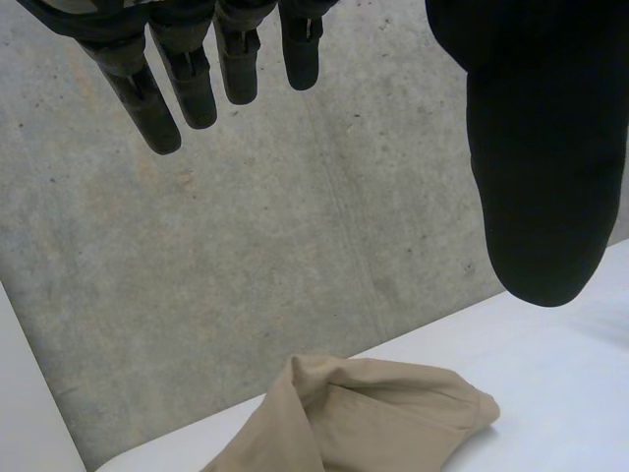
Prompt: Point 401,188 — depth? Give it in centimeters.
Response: about 73.7 cm

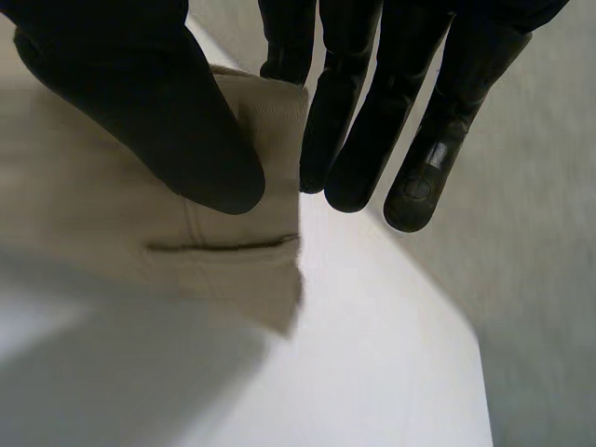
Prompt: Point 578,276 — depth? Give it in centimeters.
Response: about 56.7 cm

